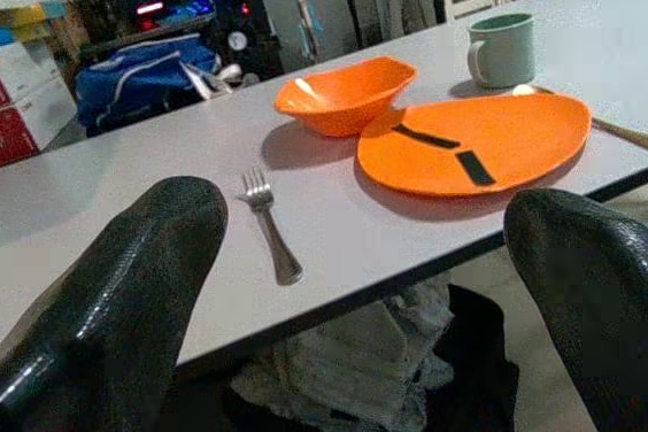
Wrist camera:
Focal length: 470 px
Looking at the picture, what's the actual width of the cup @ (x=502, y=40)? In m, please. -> 0.078 m
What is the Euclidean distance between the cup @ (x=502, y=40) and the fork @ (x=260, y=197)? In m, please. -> 0.348 m
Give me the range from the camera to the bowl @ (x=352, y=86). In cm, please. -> 66.1 cm
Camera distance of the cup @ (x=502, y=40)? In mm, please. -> 567 mm
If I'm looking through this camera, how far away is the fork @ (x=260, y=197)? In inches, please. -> 18.7 in
